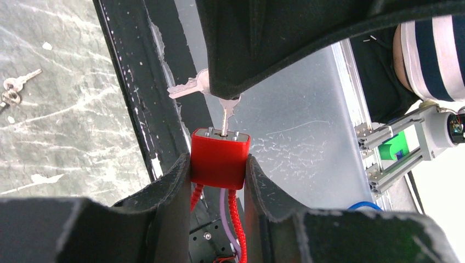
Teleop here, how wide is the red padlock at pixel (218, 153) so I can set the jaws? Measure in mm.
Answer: 32 millimetres
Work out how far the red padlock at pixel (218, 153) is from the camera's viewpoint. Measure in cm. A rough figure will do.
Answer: 13 centimetres
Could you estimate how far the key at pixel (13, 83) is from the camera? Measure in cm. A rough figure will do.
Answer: 30 centimetres
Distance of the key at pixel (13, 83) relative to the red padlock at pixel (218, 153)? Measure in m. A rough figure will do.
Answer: 0.32 metres
